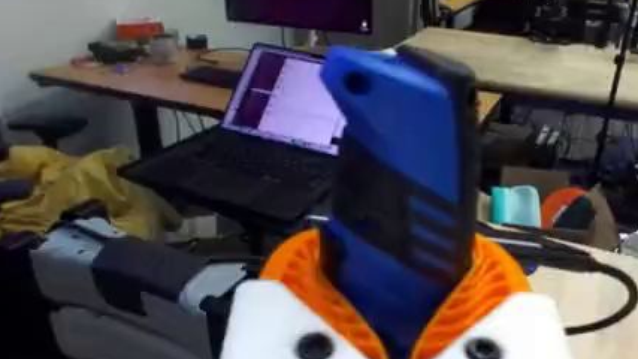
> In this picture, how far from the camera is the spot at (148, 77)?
1.926 metres.
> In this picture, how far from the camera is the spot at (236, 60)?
2.084 metres.
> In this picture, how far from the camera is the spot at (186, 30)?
2.540 metres.
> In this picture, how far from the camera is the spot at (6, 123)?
1.950 metres.
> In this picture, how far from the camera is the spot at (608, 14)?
4.139 metres.
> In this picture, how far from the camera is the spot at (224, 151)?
1.045 metres.
